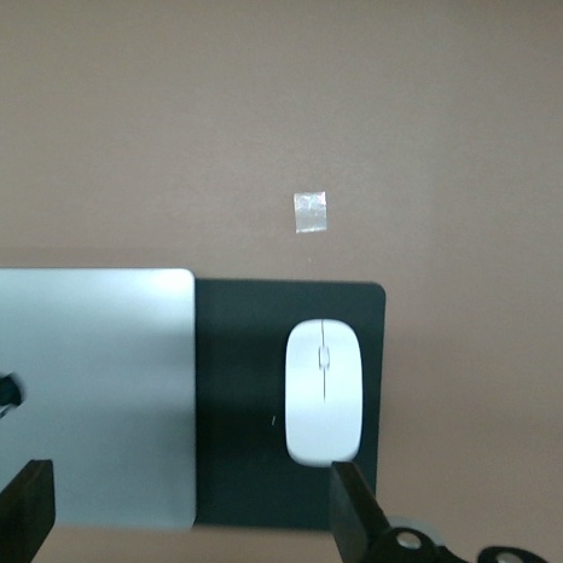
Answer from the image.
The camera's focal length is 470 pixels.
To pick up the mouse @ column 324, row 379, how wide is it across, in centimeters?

It's about 5.9 centimeters across.

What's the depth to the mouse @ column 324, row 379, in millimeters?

366 millimeters or so.

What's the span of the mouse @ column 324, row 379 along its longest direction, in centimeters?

About 11.8 centimeters.

